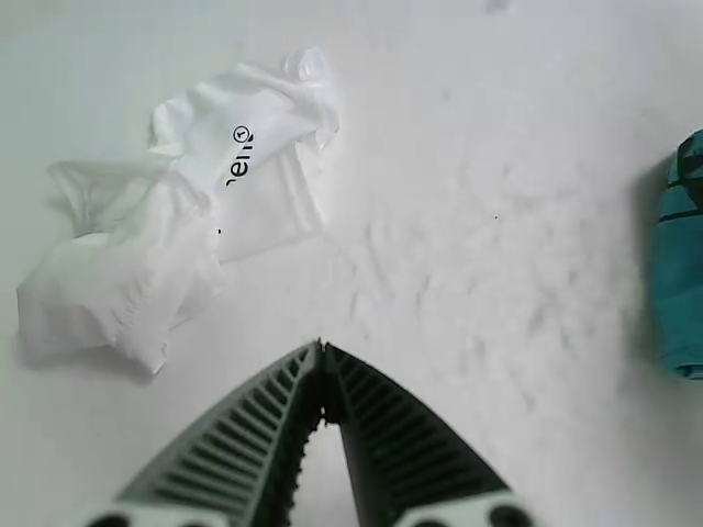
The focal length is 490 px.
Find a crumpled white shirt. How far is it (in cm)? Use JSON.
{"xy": [188, 210], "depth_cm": 31.9}
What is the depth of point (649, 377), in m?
0.276
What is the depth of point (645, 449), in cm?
26.7
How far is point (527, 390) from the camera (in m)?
0.284
